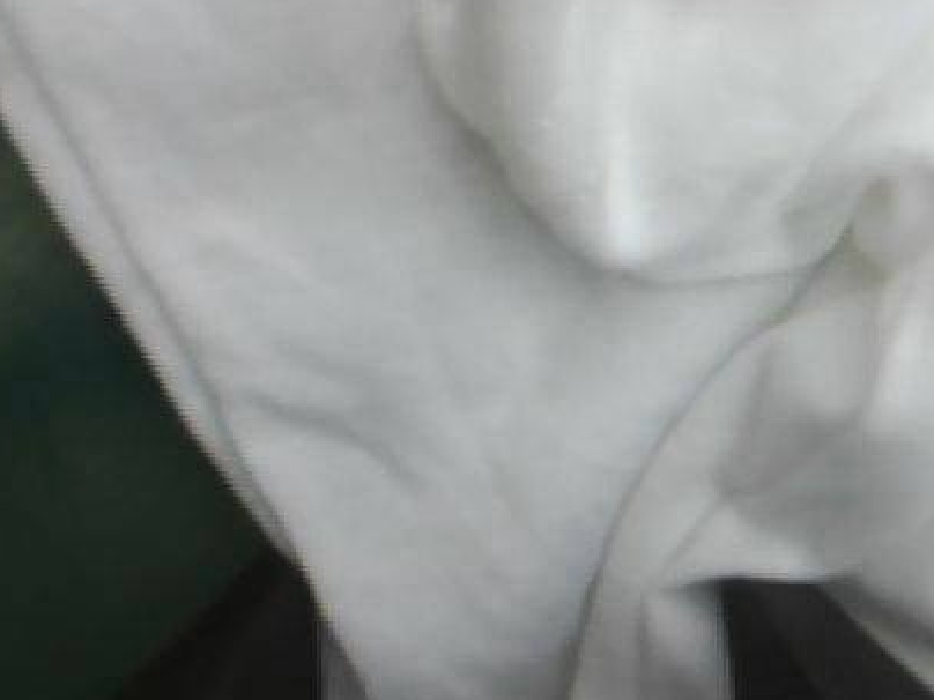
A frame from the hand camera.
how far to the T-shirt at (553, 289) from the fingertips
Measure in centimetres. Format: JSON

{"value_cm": 3.8}

